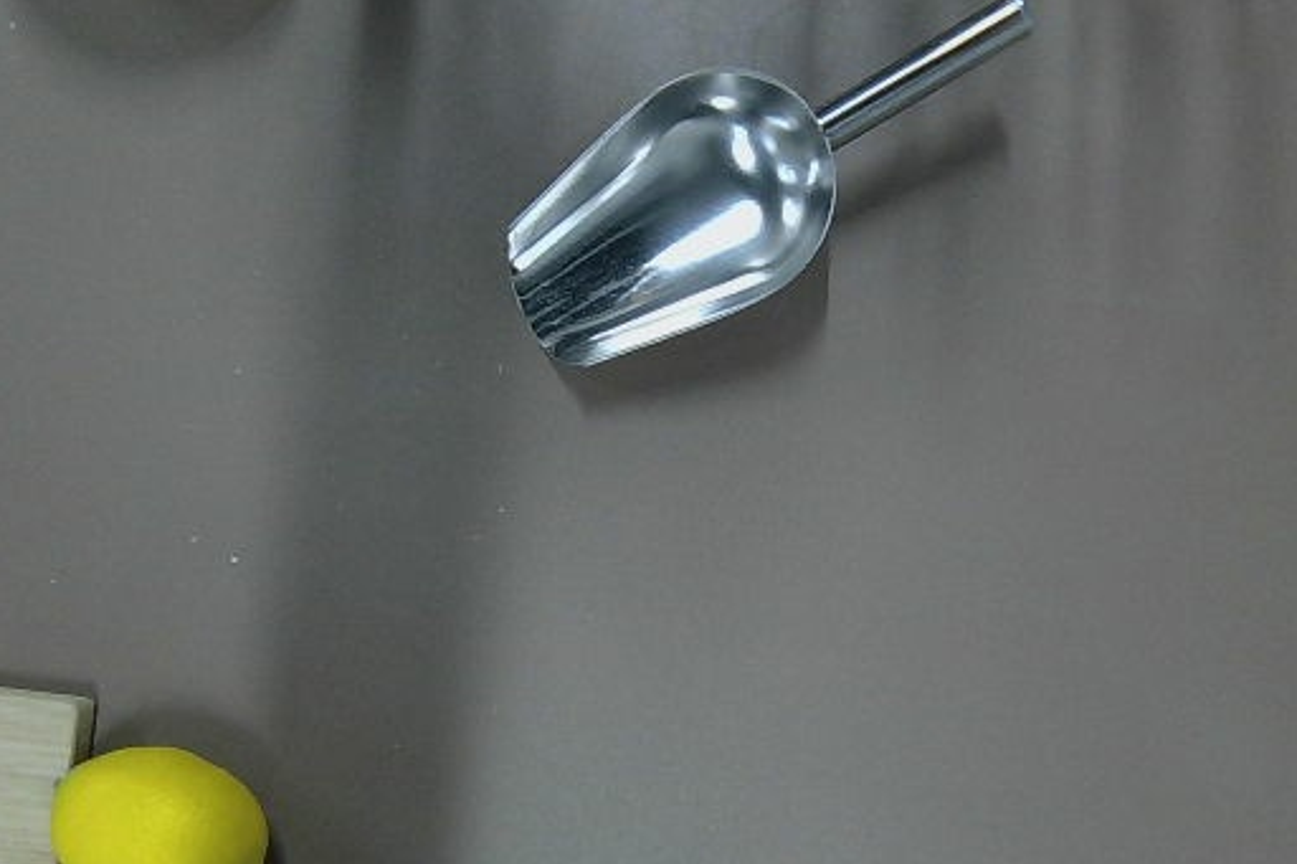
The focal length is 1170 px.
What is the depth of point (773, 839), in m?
0.51
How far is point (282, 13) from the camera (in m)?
0.53
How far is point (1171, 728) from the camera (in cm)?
51.0
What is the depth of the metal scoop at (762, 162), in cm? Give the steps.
Actual size: about 23.9 cm
Edge pixels: (521, 307), (1025, 5)
Size in pixels = sqrt((1025 - 521)^2 + (307 - 5)^2) = 588 px
Distance = focal length * actual size / size in pixels = 1170 * 23.9 / 588 = 47.6 cm
